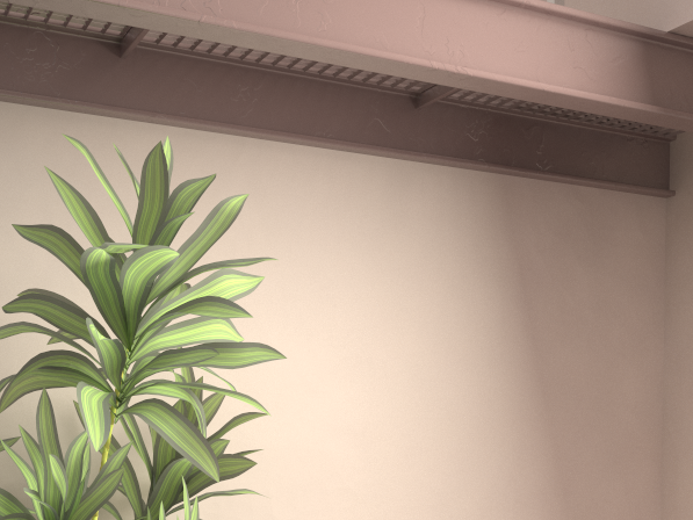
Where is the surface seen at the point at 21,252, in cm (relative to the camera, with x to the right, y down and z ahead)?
(-81, -1, 275)

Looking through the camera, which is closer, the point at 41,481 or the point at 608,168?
the point at 41,481

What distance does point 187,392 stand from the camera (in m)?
2.38

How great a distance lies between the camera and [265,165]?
3072 millimetres

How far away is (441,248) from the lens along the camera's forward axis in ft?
10.8

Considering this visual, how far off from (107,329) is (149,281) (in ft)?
2.43

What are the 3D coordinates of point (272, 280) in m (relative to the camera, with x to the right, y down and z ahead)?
(-0.21, 0.06, 3.03)

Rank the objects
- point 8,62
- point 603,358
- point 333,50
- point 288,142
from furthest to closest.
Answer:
point 603,358 → point 288,142 → point 8,62 → point 333,50

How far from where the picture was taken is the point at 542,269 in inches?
136

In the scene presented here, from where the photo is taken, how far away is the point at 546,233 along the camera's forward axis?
3.47 metres

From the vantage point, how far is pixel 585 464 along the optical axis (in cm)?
343

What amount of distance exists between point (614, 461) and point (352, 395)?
102 centimetres

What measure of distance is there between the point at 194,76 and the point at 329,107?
1.29 feet

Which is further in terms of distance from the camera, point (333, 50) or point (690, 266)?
point (690, 266)

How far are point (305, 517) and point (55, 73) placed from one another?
4.35 feet

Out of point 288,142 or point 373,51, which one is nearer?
point 373,51

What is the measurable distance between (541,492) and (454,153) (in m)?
1.10

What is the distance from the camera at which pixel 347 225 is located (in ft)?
10.4

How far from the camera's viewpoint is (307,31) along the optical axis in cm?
238

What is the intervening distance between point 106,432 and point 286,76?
4.70 ft

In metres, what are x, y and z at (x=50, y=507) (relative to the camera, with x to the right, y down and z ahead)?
(-0.55, 0.46, 1.94)

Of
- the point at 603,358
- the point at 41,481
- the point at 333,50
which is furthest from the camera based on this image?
the point at 603,358

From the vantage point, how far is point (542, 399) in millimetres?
3385
